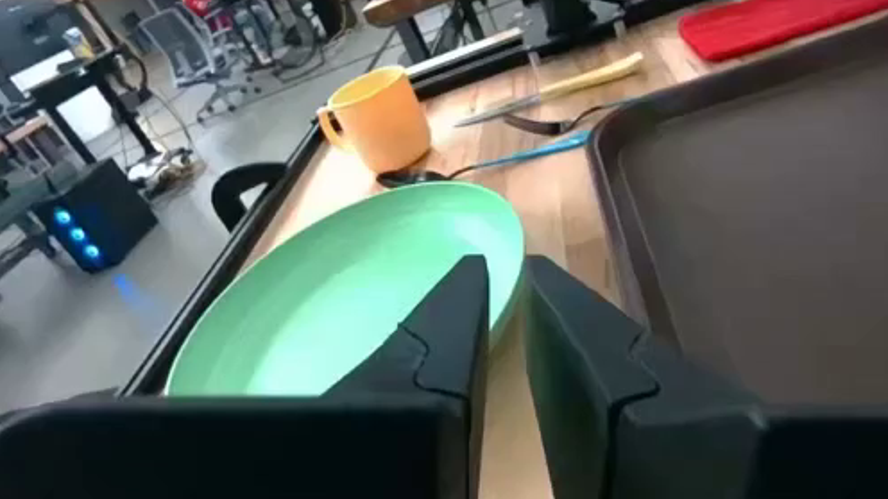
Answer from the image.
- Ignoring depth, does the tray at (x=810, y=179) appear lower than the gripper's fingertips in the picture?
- no
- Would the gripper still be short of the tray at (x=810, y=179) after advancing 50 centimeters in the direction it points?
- no
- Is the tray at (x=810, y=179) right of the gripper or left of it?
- right
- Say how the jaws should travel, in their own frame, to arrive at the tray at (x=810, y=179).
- right by 20.6 centimeters, down by 6.2 centimeters and forward by 23.9 centimeters
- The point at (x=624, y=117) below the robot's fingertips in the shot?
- no
